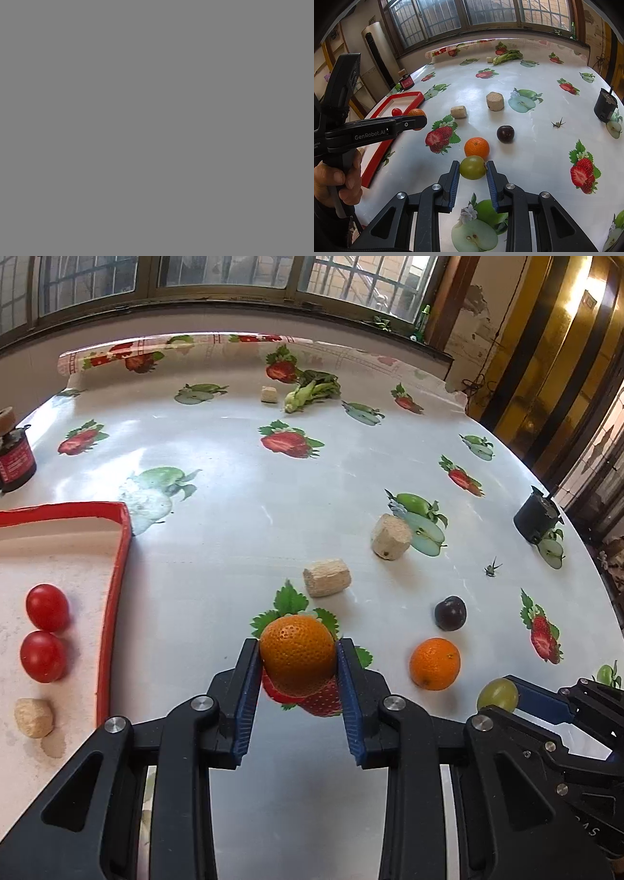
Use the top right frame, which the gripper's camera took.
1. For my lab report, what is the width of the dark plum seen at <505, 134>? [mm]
Maybe 27 millimeters.
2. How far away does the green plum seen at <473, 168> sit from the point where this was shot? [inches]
Looks like 4.4 inches.
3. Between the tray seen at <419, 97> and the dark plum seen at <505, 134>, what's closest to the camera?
Closer: the dark plum
